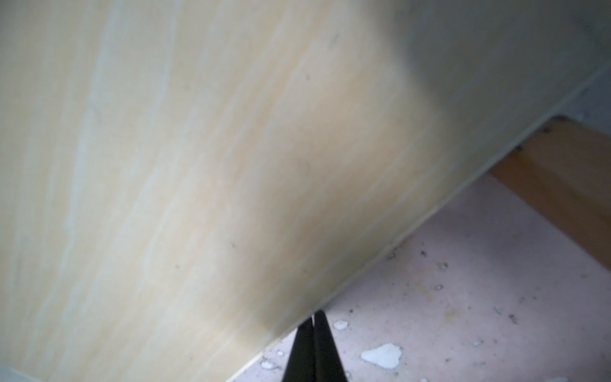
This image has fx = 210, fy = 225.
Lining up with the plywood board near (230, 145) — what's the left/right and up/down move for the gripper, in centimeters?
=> left by 2.3, then up by 7.3
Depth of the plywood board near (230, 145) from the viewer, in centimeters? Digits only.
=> 6.0
